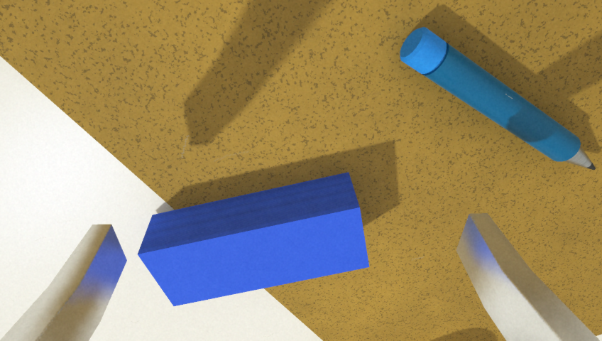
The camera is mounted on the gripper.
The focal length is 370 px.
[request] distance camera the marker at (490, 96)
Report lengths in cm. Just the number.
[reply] 12.2
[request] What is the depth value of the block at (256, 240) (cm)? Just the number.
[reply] 13.7
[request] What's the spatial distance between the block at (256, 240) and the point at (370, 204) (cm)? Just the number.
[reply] 5.3
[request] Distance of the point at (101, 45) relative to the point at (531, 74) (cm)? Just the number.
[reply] 14.4
